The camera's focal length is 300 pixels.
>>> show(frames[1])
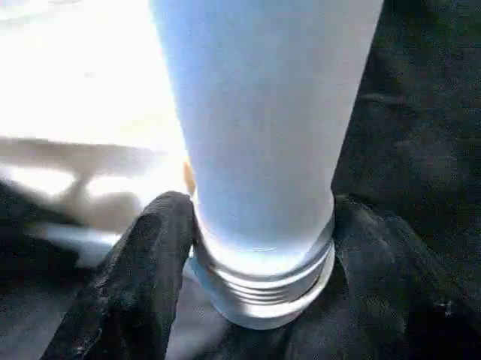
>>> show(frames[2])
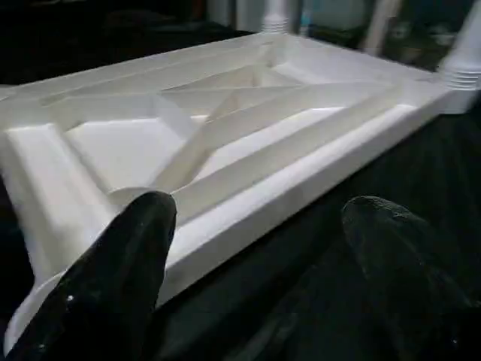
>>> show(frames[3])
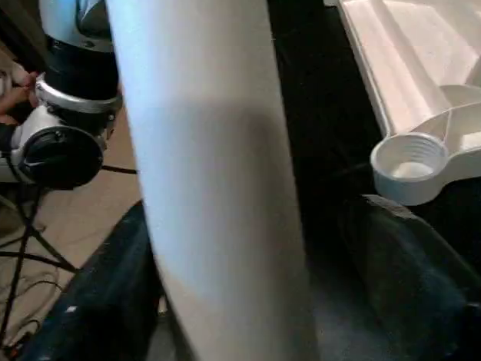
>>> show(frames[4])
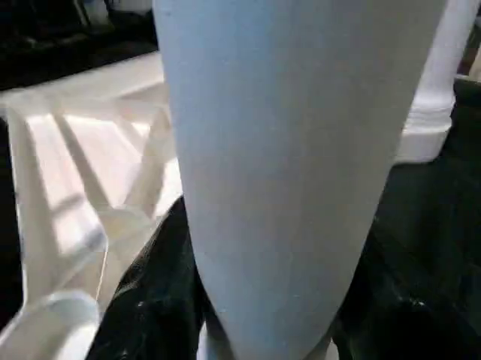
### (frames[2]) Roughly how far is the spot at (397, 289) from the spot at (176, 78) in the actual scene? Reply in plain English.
distance from the spot at (397, 289) to the spot at (176, 78) is roughly 42 centimetres

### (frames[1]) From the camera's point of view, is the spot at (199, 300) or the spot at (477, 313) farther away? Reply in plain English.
Depth comparison of the spot at (477, 313) and the spot at (199, 300): the farther is the spot at (199, 300).

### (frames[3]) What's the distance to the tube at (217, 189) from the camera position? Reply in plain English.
Relative to the camera, the tube at (217, 189) sits at a depth of 7 centimetres.

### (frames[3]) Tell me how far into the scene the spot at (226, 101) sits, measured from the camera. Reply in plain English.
The spot at (226, 101) appears at a camera distance of 7 centimetres.

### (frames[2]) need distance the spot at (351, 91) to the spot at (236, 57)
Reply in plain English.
The spot at (351, 91) and the spot at (236, 57) sit about 19 centimetres from each other.

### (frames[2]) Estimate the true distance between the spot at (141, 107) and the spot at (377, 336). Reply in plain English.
A string stretched from the spot at (141, 107) to the spot at (377, 336) would measure 35 centimetres.

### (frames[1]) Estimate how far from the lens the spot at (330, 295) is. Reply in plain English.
Relative to the camera, the spot at (330, 295) sits at a depth of 14 centimetres.

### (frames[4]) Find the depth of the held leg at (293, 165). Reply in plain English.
The z-distance from the camera to the held leg at (293, 165) is 5 centimetres.

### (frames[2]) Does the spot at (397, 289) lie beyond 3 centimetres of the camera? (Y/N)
Y

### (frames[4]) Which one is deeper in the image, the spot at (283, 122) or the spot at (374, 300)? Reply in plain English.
Comparing the spot at (374, 300) with the spot at (283, 122), the object at greater depth is the spot at (374, 300).

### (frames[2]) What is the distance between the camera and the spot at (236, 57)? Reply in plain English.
The z-distance from the camera to the spot at (236, 57) is 48 centimetres.

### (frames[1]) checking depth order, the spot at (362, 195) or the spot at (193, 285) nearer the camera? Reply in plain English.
Between the spot at (362, 195) and the spot at (193, 285), the one that comes first in depth is the spot at (193, 285).

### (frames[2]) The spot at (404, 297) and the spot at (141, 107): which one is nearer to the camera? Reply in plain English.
Between the spot at (404, 297) and the spot at (141, 107), the lens is nearest to the spot at (404, 297).

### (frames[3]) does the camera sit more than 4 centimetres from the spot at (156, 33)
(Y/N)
Y

